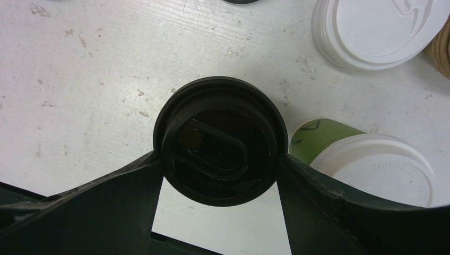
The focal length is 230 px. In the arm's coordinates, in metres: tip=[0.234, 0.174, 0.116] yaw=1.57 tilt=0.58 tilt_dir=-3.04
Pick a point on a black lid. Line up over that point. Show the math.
Black lid: pixel (221, 135)
Going straight down, the gripper lands at: (218, 155)
Error right in the picture: about 0.002 m
Error up in the picture: about 0.018 m
Picture right, in the arm's axes = (cos(yaw), sin(yaw)) = (cos(1.57), sin(1.57)) = (0.001, 1.000)
Picture up, in the arm's axes = (-sin(yaw), cos(yaw)) = (-1.000, 0.001)
Move = error right * picture right + error up * picture up = 0.002 * (0.001, 1.000) + 0.018 * (-1.000, 0.001) = (-0.018, 0.002) m
Target = tip + move = (0.234, 0.174) + (-0.018, 0.002) = (0.216, 0.176) m
Length of the move = sqrt((-0.018)^2 + 0.002^2) = 0.018 m
Already lined up (within 0.02 m)? 0.018 < 0.02, so yes
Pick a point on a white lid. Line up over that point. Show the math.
White lid: pixel (374, 162)
Going straight down, the gripper lands at: (218, 155)
Error right in the picture: about 0.096 m
Error up in the picture: about -0.001 m
Picture right, in the arm's axes = (cos(yaw), sin(yaw)) = (cos(1.57), sin(1.57)) = (0.001, 1.000)
Picture up, in the arm's axes = (-sin(yaw), cos(yaw)) = (-1.000, 0.001)
Move = error right * picture right + error up * picture up = 0.096 * (0.001, 1.000) + (-0.001) * (-1.000, 0.001) = (0.001, 0.096) m
Target = tip + move = (0.234, 0.174) + (0.001, 0.096) = (0.235, 0.270) m
Length of the move = sqrt(0.001^2 + 0.096^2) = 0.096 m
Already lined up (within 0.02 m)? 0.096 >= 0.02, so no
